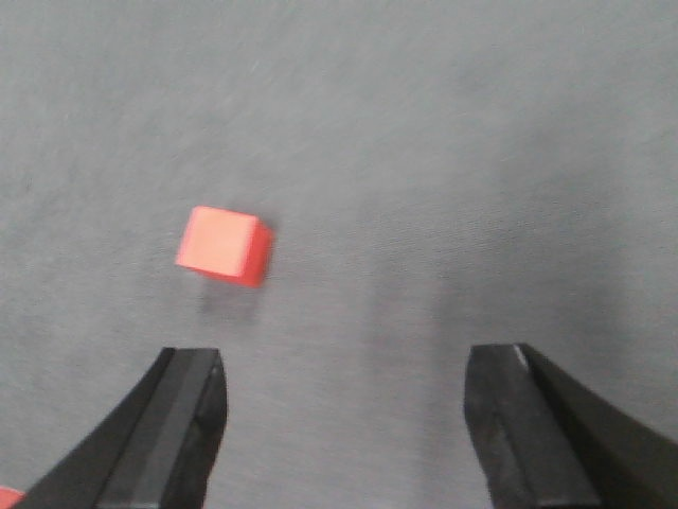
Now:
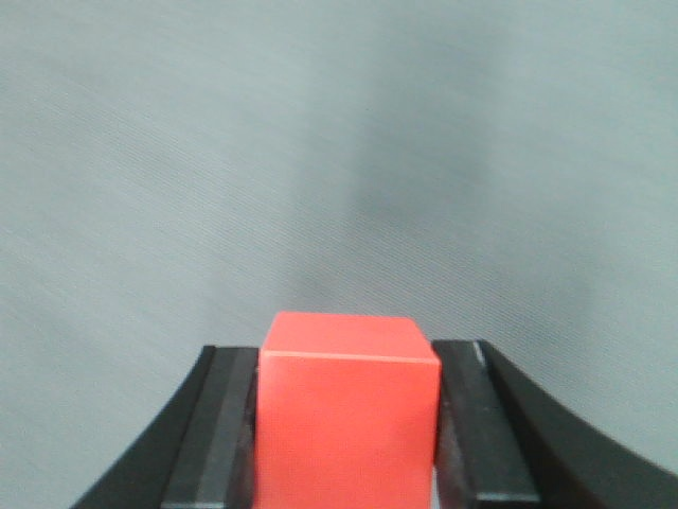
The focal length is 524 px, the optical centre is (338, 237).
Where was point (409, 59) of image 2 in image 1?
[492, 102]
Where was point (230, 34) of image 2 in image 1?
[352, 100]
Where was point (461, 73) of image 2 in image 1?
[536, 107]
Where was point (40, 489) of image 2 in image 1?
hidden
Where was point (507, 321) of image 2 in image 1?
[600, 304]
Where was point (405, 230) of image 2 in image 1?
[498, 231]
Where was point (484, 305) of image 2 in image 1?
[577, 291]
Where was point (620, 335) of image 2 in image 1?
out of view
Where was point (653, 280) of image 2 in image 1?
out of view
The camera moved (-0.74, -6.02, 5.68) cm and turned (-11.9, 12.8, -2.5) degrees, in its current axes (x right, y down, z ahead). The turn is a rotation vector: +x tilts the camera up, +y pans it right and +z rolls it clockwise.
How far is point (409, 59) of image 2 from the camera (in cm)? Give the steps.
Match in image 1: (492, 102)
Lens distortion: small
Without the rotation = (492, 102) rotated by (11.9, -12.8, 2.5) degrees = (386, -9)
Shift in y = -9 − 59 = -68 px
Pixels from centre = -9 − 237 = -246 px
Depth = (focal length × move down − pixels from centre × move ahead) / shift = (524 × (-6.02) − (-246) × 5.68) / (-68) = (-3154.48 − (-1397.28)) / (-68) = -1757.2 / (-68) = 25.8 cm
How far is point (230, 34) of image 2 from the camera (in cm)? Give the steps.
Match in image 1: (352, 100)
Lens distortion: small
Without the rotation = (352, 100) rotated by (11.9, -12.8, 2.5) degrees = (239, -31)
Shift in y = -31 − 34 = -65 px
Pixels from centre = -31 − 237 = -268 px
Depth = (focal length × move down − pixels from centre × move ahead) / shift = (524 × (-6.02) − (-268) × 5.68) / (-65) = (-3154.48 − (-1522.24)) / (-65) = -1632.24 / (-65) = 25.1 cm
